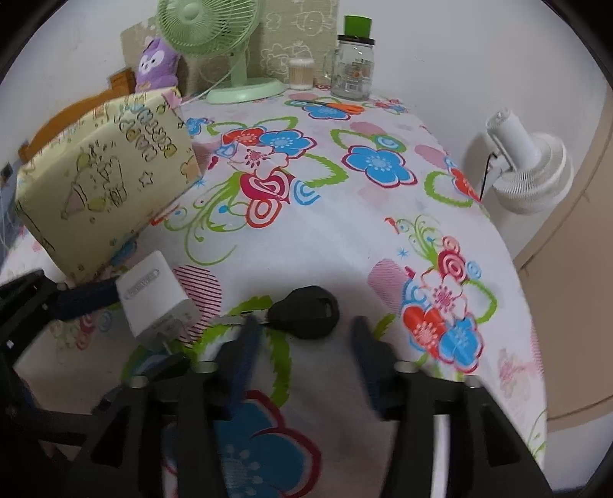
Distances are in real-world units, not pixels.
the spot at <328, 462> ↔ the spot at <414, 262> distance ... 14 cm.
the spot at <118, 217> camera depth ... 14 cm.
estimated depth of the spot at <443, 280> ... 14 cm.
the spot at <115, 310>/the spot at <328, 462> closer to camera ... The spot at <328, 462>.
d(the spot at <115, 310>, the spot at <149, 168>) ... 11 cm.
